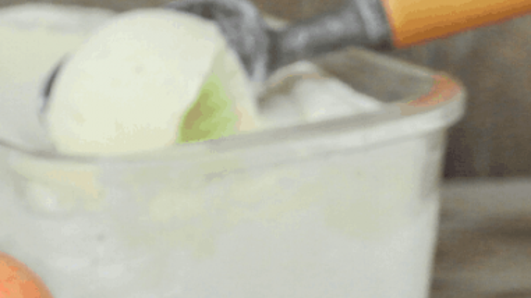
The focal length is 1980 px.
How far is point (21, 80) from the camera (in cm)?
59.2
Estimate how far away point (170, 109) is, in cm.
54.8
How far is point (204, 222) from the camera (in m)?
0.540
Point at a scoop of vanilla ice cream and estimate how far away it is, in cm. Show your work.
Pixel: (149, 87)
Edge pixels: (46, 106), (244, 73)
Apparent span = √((244 - 46)² + (106 - 73)²) = 201 px
True span ≈ 5.6 cm
Distance = focal length · true span / apparent span = 1980 · 5.6 / 201 = 55.2 cm
